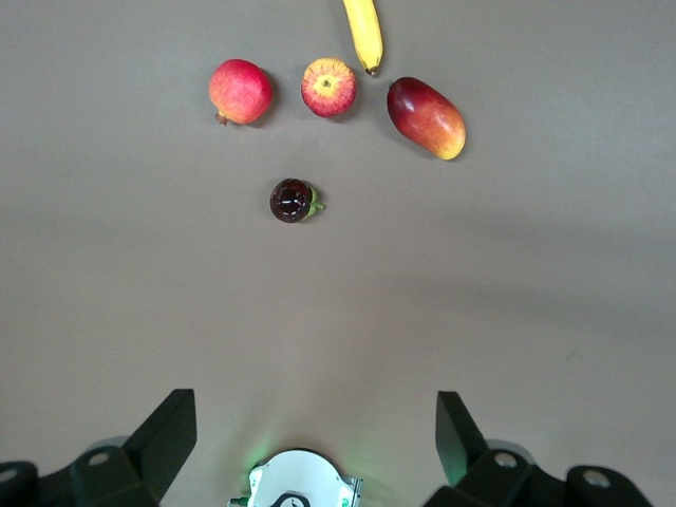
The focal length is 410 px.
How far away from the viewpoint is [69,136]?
61.8 cm

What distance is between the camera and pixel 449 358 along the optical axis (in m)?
0.65

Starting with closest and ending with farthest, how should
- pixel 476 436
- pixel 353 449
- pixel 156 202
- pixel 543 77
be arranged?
pixel 476 436
pixel 543 77
pixel 156 202
pixel 353 449

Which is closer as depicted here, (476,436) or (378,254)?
(476,436)

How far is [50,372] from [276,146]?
59.0 cm

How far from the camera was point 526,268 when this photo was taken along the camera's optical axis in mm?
602

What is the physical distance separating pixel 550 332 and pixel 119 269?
694 millimetres

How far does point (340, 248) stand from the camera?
0.62 m

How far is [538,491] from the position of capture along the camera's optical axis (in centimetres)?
9.9

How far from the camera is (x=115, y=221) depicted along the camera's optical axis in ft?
2.12

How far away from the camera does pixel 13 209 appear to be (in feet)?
2.16

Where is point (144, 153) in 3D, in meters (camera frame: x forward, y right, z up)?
(0.613, -0.297, 0.157)

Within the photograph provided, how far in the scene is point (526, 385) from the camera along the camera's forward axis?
2.141 feet

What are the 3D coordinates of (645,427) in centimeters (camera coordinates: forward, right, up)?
(65.1, 48.8, -27.1)

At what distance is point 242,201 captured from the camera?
618 mm

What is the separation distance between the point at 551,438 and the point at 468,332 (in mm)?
241

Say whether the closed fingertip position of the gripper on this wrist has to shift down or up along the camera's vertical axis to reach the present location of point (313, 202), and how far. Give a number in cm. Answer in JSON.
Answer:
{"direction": "up", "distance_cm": 14.1}

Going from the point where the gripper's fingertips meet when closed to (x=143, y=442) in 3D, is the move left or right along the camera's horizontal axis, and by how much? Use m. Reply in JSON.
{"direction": "left", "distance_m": 0.046}

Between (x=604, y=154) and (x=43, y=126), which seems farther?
(x=43, y=126)

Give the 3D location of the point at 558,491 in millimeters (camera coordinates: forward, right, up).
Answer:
(99, 53, -57)

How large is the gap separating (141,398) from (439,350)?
0.54 metres

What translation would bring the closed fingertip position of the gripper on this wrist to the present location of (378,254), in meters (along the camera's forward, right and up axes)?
(0.455, 0.067, 0.068)

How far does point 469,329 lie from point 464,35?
41.6 centimetres

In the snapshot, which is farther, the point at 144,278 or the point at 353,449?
the point at 353,449

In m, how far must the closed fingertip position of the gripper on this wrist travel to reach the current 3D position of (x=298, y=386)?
0.56

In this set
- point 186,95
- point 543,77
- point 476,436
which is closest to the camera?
point 476,436

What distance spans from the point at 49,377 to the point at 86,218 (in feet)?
1.06
